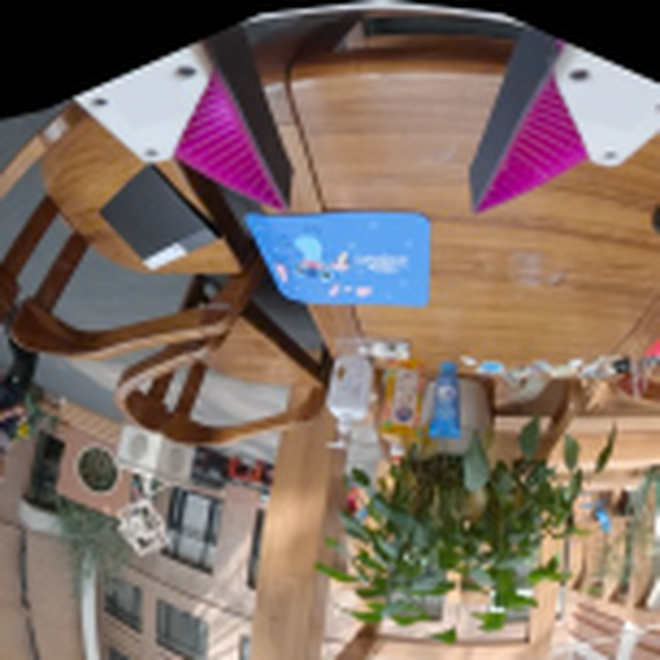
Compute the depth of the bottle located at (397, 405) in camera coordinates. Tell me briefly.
Looks like 0.747 meters.
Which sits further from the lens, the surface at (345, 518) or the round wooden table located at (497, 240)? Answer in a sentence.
The surface at (345, 518) is deeper.
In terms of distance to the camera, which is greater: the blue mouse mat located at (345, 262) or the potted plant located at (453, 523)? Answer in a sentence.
My answer is the potted plant.
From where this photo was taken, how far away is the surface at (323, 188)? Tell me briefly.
Roughly 0.437 meters.
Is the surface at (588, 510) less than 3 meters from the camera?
No.
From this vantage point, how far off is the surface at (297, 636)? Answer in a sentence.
It's about 1.362 meters away.
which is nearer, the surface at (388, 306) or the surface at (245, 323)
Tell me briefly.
The surface at (388, 306), it seems.
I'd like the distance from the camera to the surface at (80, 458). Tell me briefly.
Looks like 6.733 meters.
